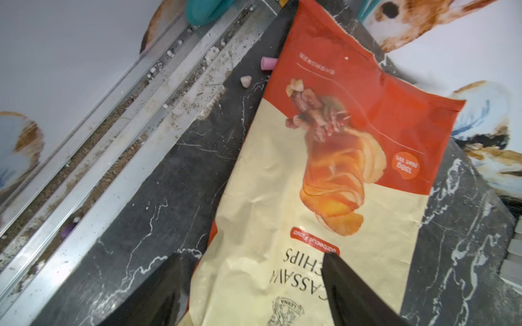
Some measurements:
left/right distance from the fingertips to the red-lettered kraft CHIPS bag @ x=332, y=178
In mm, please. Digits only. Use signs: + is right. 68
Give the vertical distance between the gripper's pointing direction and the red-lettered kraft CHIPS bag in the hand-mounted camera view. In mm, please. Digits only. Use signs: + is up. 2
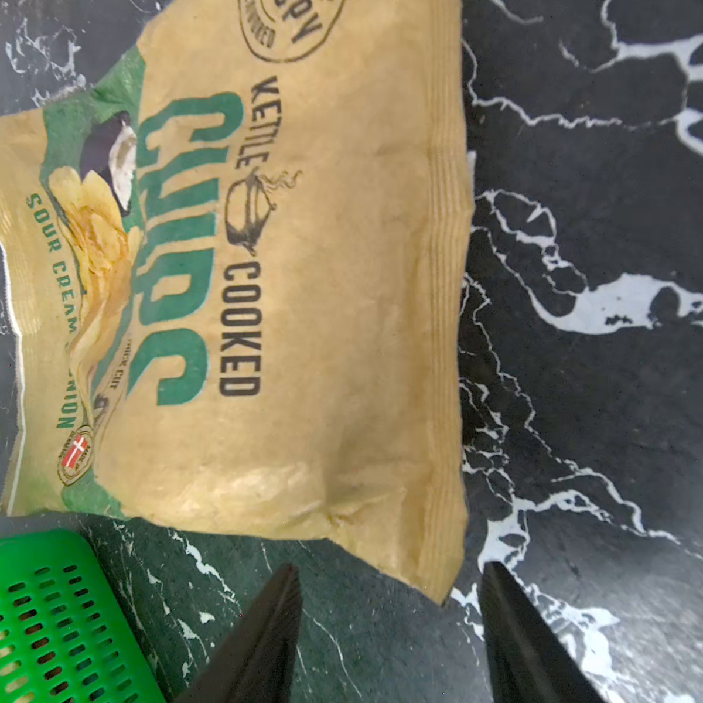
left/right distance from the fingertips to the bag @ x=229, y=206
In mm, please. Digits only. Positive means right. -54
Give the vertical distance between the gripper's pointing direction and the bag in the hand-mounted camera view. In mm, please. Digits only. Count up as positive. 71
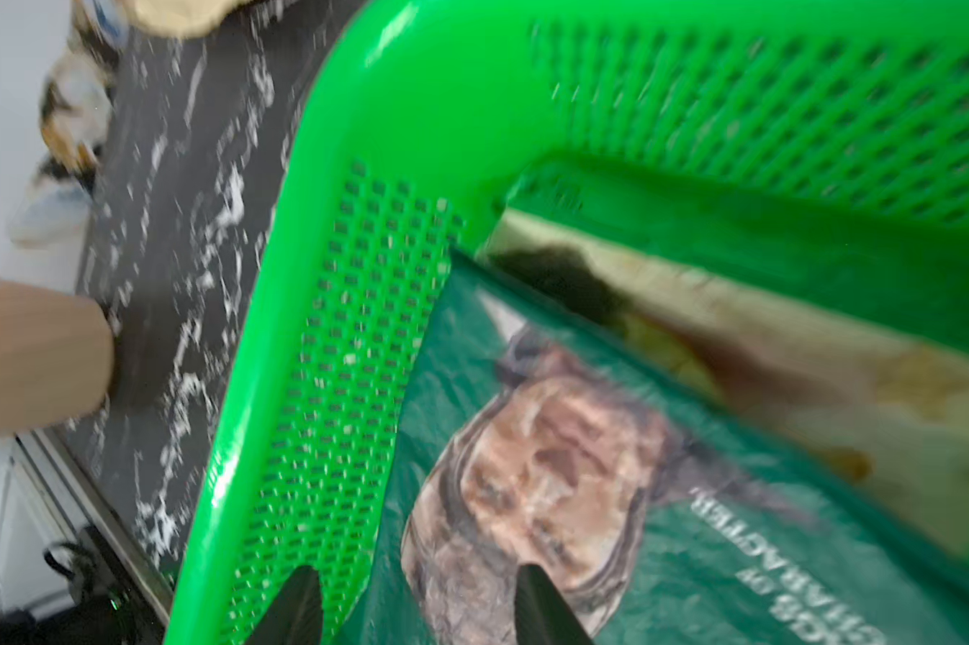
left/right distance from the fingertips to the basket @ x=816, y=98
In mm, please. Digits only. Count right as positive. 96
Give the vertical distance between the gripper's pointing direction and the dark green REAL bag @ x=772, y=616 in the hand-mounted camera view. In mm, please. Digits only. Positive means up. -38
